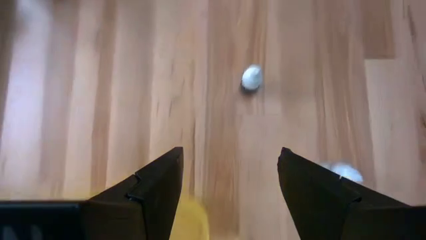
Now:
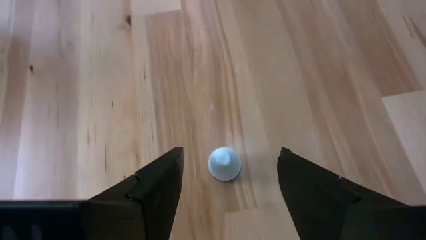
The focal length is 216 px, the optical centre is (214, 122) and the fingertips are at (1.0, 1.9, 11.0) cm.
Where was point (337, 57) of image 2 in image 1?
[343, 19]
